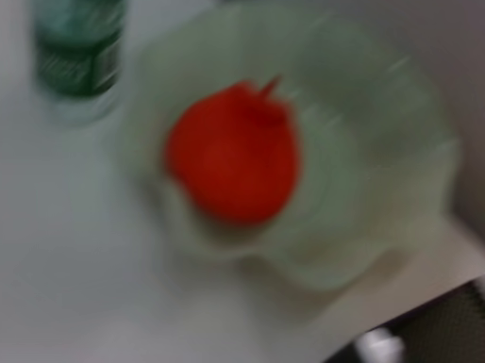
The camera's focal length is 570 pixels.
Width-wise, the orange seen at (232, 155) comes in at 3.3 in.
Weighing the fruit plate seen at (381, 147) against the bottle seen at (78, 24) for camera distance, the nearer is the bottle.
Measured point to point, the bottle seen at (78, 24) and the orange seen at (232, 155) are 4.6 in apart.
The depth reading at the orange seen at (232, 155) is 13.4 in.
